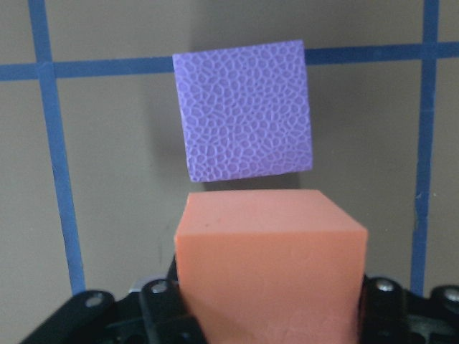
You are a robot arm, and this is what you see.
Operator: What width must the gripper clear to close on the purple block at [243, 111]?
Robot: ~5.8 centimeters
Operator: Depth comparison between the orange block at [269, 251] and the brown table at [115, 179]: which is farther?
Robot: The brown table
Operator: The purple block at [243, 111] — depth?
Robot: ~15.3 centimeters
